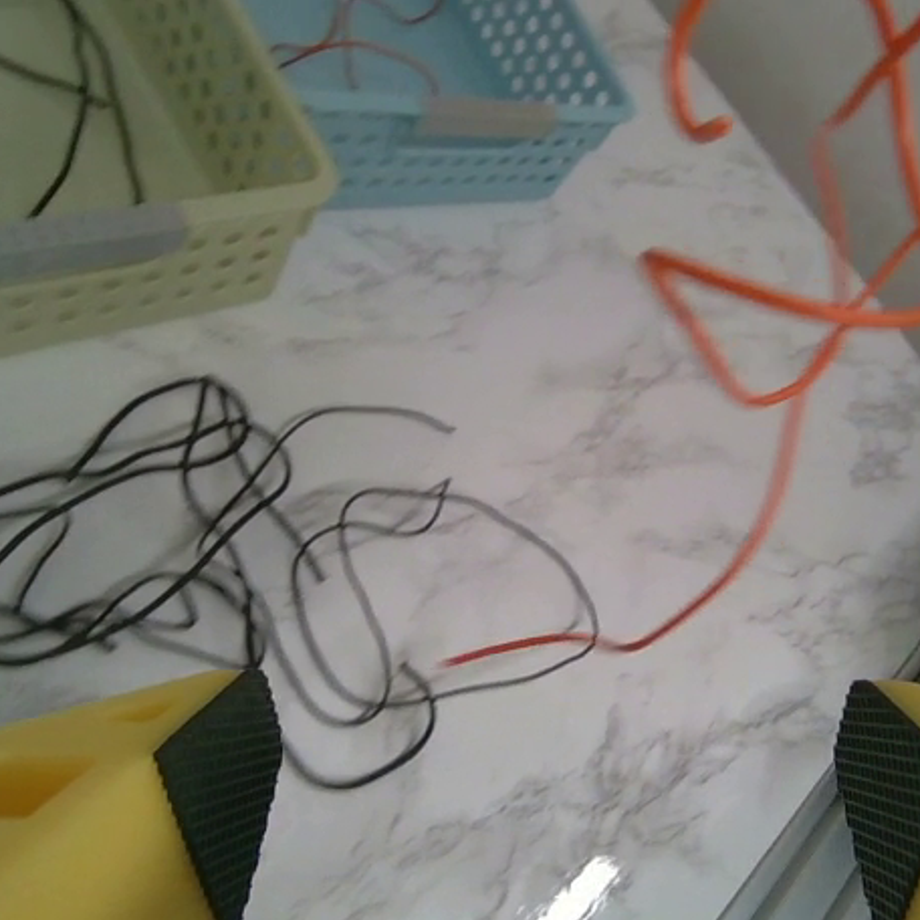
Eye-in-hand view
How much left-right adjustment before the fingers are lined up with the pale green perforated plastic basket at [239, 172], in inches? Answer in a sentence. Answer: Measured left/right from the fingertips, the pale green perforated plastic basket at [239, 172] sits 5.7 inches left.
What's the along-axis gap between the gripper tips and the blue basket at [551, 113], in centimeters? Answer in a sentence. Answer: The remaining forward travel before the fingers are even with the blue basket at [551, 113] is 36.1 centimeters.
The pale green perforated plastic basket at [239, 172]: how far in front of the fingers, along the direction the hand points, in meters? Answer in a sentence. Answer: The forward offset of the pale green perforated plastic basket at [239, 172] from the gripper's fingertips along the tool axis is 0.295 meters.
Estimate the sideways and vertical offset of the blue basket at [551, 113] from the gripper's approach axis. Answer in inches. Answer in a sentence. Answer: Aligning the claw with the blue basket at [551, 113] in the tool frame takes 0.3 inches left and 1.5 inches up.
